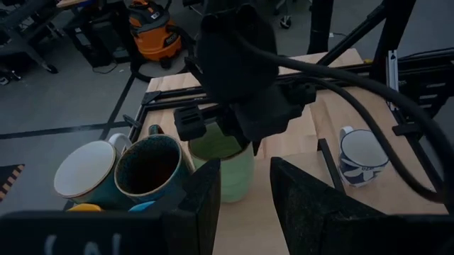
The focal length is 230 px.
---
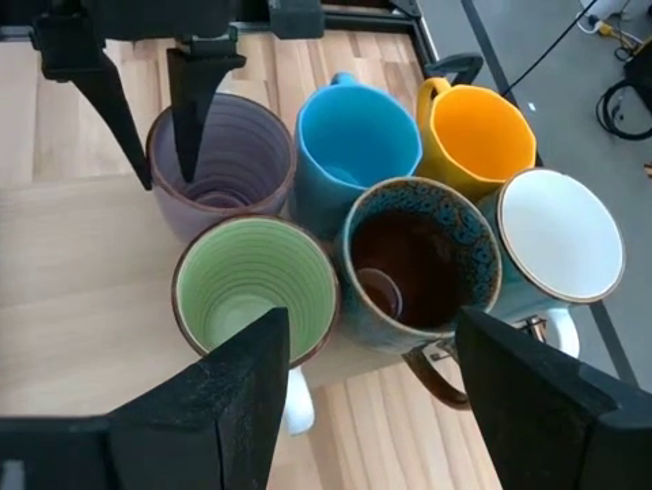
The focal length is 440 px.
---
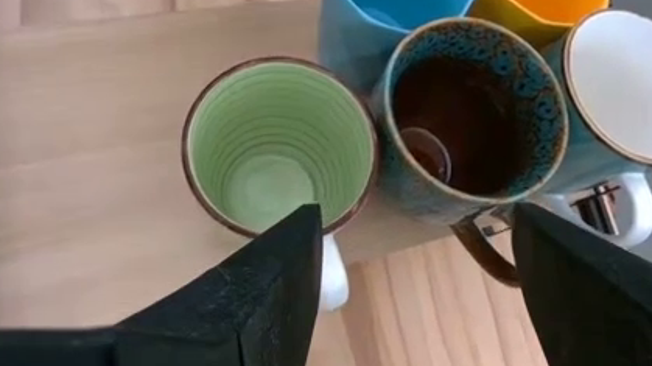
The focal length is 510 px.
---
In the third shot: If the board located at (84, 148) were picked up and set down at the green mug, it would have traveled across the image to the right.
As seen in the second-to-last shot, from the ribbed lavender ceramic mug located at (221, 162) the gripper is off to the right.
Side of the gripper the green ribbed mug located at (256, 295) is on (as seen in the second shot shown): left
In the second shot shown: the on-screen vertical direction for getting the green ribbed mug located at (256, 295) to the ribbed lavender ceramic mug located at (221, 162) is up
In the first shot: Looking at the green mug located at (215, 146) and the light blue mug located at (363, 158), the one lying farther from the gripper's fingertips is the light blue mug.
